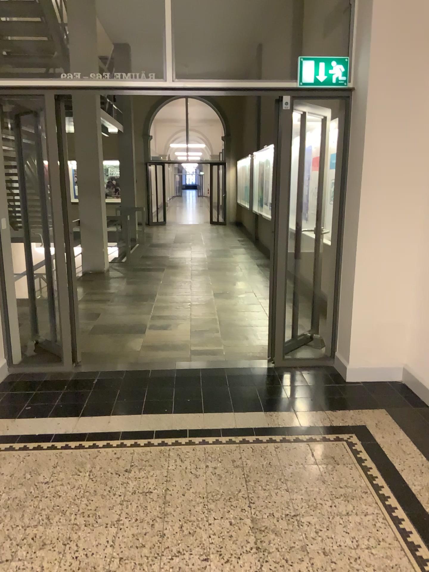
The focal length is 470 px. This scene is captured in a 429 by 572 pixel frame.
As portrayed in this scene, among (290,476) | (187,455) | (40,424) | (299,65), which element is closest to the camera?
(290,476)

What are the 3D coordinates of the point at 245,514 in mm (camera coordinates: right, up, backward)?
(146, -1066, -2158)

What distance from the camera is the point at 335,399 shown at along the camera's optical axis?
331cm

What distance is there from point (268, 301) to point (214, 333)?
77cm

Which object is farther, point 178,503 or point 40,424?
point 40,424

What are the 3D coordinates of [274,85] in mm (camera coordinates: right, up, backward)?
(437, 1389, -3383)

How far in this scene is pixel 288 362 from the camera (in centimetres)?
395

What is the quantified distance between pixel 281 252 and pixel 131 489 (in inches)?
88.6

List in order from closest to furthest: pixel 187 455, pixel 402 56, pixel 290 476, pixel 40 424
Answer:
pixel 290 476 → pixel 187 455 → pixel 40 424 → pixel 402 56

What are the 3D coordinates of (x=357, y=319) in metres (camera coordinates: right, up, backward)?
(1.07, -0.30, -3.54)

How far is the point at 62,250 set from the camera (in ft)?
12.0

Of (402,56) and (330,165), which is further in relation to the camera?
(330,165)

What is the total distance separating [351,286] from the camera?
3473 millimetres

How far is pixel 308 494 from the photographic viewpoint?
2.30 m

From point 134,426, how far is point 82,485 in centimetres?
54

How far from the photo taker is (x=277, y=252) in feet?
13.0

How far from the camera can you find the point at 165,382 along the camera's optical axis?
3607mm

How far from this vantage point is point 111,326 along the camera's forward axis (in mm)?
4824

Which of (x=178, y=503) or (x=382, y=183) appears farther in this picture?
(x=382, y=183)

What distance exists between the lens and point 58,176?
3.51 meters

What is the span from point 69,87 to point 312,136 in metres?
2.11

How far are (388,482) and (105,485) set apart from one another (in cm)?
142

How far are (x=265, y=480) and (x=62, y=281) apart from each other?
2235mm
